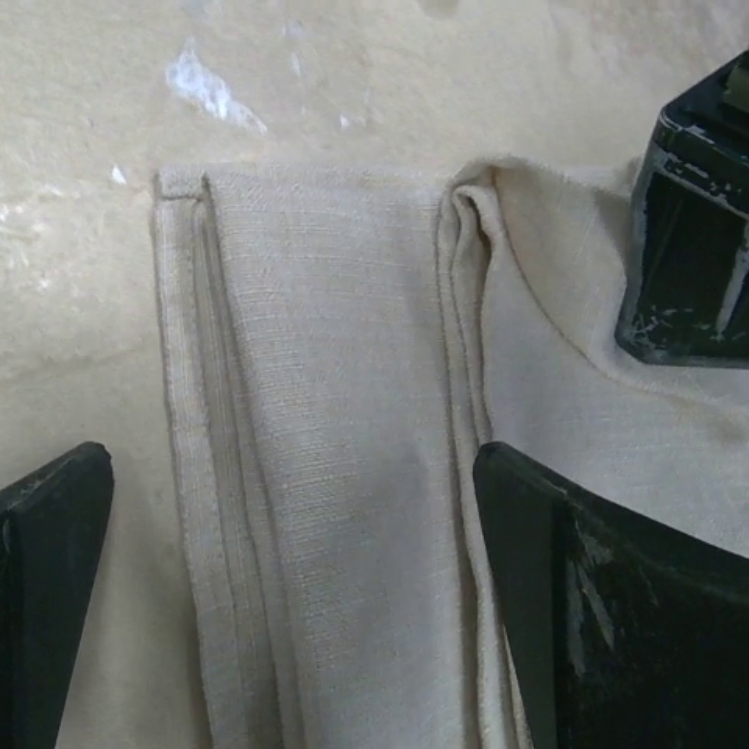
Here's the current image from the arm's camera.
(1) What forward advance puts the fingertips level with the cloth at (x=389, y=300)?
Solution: Around 4.7 cm.
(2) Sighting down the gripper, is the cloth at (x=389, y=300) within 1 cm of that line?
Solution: No.
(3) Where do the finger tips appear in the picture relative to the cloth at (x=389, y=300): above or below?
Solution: Below.
